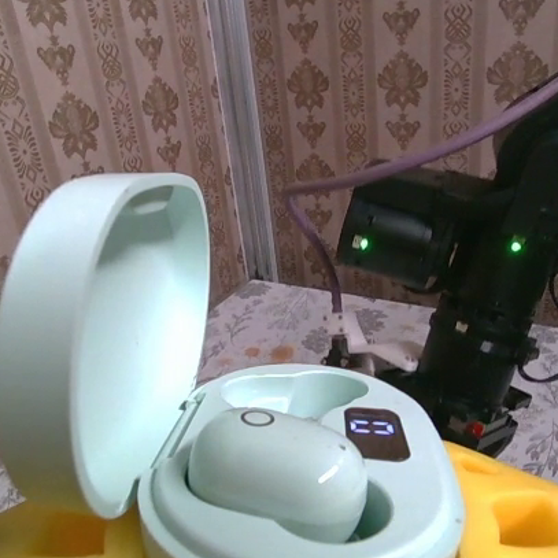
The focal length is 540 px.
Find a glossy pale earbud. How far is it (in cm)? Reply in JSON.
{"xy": [280, 468], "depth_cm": 5.7}
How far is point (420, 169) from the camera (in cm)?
32.9
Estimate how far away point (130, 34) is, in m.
0.651
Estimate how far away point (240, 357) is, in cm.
67.2
